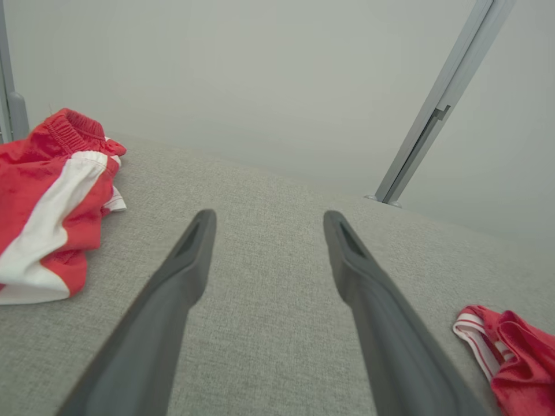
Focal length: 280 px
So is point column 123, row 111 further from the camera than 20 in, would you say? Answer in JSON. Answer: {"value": true}
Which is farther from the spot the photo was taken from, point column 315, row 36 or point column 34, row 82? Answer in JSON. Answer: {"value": "point column 34, row 82"}
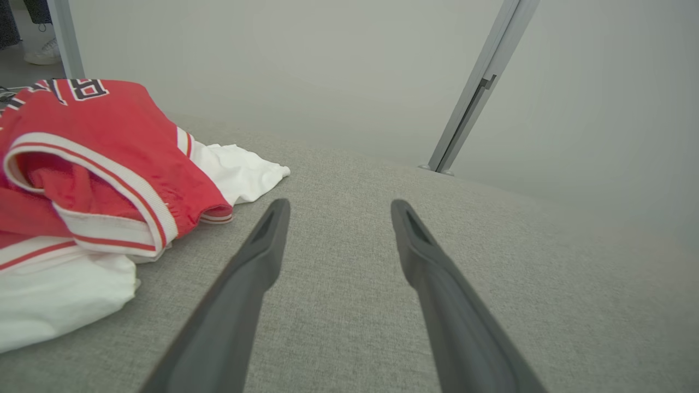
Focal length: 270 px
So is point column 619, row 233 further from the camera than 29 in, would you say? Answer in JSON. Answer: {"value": false}
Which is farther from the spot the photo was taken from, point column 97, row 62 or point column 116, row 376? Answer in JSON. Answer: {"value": "point column 97, row 62"}
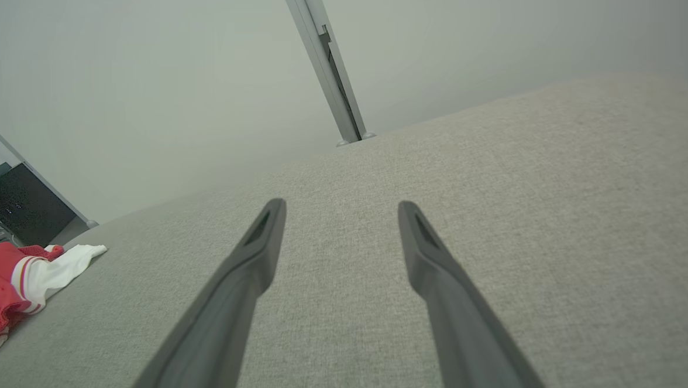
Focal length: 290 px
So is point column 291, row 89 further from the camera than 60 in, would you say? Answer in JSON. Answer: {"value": false}
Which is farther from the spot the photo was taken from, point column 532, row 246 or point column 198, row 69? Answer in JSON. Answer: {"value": "point column 198, row 69"}
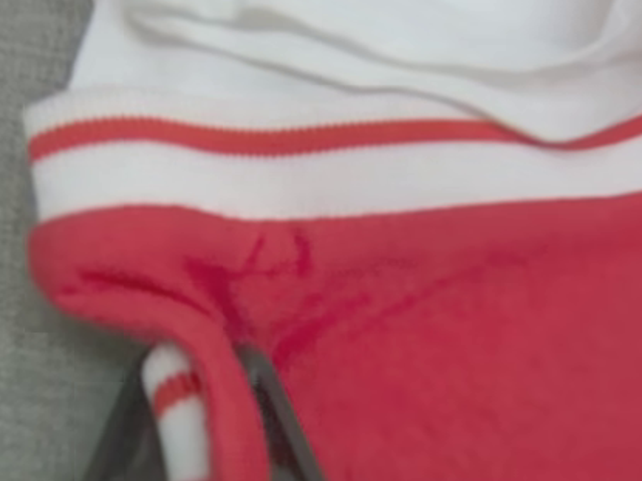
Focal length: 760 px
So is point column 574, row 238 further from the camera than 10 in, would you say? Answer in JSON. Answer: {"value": false}
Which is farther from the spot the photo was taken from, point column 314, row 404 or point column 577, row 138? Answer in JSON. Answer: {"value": "point column 577, row 138"}
